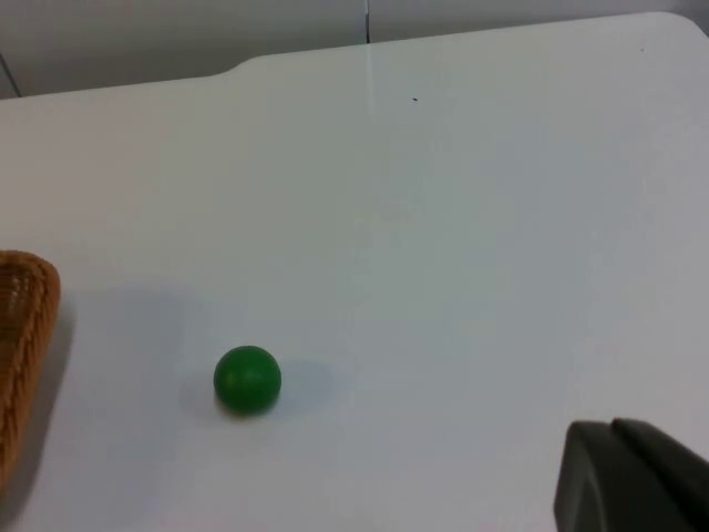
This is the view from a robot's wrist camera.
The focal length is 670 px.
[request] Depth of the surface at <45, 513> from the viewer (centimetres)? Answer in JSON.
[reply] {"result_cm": 41.1}
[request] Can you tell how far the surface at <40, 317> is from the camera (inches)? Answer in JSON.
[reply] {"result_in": 17.5}
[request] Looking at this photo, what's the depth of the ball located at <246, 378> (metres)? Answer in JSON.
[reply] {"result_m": 0.424}
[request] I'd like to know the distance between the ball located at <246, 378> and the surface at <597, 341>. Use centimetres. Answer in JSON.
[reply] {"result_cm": 23.8}
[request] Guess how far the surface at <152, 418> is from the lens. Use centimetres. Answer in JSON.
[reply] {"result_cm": 45.0}
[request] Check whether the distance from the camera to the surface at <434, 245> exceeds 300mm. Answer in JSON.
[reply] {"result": true}
